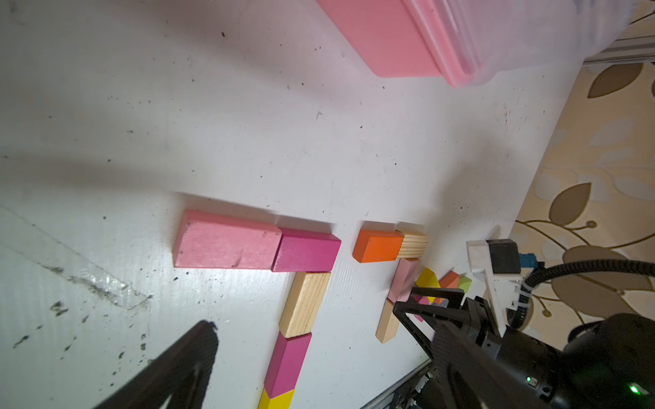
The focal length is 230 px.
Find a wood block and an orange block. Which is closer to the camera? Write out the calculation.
Wood block: pixel (303, 300), depth ≈ 19.7 cm
Orange block: pixel (378, 244), depth ≈ 23.8 cm
Depths: 19.7 < 23.8
Closer to the camera: wood block
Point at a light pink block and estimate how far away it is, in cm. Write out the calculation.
Pixel: (408, 267)
Edge pixels: (398, 300), (411, 258)
Apparent span = √((411 − 398)² + (300 − 258)²) = 44 px
Real span ≈ 5.7 cm
Distance = focal length × real span / apparent span = 230 × 5.7 / 44 = 29.8 cm
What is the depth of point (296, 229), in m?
0.19
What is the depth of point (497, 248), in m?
0.26
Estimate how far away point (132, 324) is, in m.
0.14
